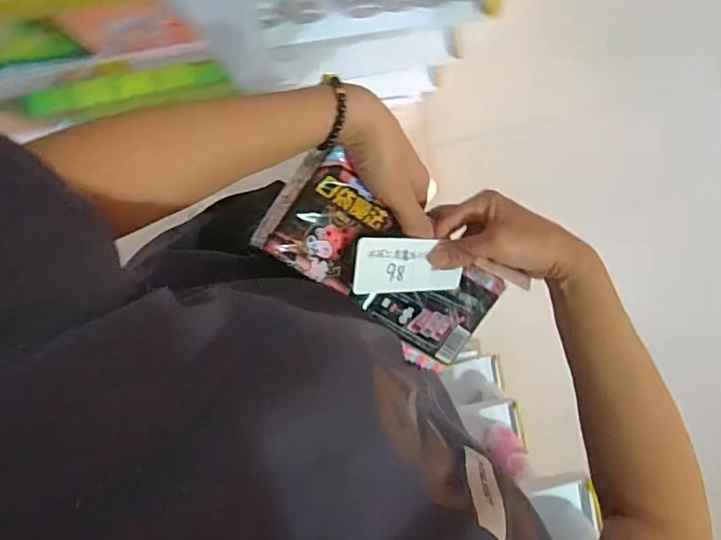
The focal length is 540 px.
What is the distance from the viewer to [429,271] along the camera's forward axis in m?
0.436

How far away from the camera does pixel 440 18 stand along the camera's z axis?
111.9 cm

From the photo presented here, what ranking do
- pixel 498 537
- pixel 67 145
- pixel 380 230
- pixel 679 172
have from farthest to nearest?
pixel 679 172 → pixel 380 230 → pixel 67 145 → pixel 498 537

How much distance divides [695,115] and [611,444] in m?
2.008

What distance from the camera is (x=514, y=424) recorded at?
3.503 ft

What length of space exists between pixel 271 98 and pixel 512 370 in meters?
1.143

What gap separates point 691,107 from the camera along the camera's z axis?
1.965 meters

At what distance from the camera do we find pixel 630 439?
0.394 m

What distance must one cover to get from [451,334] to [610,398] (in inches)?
5.51

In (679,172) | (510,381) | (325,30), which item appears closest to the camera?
(325,30)

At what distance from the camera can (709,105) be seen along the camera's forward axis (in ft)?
6.245

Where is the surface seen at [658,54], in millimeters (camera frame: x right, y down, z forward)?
(1080, -783, 1944)

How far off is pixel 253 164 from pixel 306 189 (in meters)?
0.042

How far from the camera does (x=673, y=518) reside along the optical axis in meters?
0.367

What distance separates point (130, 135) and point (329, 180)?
13.8 cm

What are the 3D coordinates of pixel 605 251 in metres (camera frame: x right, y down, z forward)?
(1.161, -0.088, 2.546)

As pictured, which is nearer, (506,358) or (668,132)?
(506,358)

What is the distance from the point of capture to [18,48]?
29.45 inches

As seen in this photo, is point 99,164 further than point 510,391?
No

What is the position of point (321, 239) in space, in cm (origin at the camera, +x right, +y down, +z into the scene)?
(-2.9, -2.3, 40.2)

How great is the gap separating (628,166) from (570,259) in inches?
86.46

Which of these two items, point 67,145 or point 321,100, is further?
point 321,100

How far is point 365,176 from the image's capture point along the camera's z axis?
1.304ft
